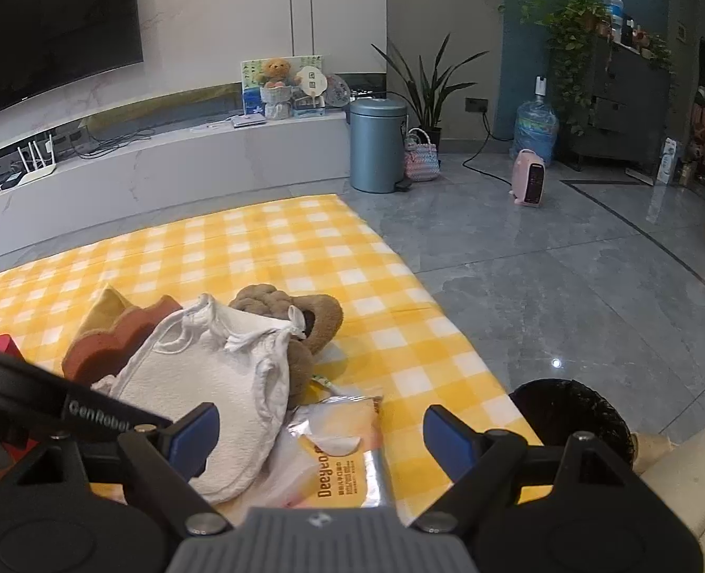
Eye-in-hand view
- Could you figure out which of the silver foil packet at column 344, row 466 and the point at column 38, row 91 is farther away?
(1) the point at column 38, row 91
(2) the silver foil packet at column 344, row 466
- 1
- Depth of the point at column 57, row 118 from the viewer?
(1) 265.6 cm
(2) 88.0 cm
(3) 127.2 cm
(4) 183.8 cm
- 3
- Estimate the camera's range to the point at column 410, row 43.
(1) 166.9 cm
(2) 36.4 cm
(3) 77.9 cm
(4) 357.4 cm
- 1
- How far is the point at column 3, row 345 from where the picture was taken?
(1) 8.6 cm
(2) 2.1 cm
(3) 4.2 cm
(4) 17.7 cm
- 4
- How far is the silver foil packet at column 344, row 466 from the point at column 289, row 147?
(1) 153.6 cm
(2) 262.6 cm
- 1
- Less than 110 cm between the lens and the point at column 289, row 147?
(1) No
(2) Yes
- 1
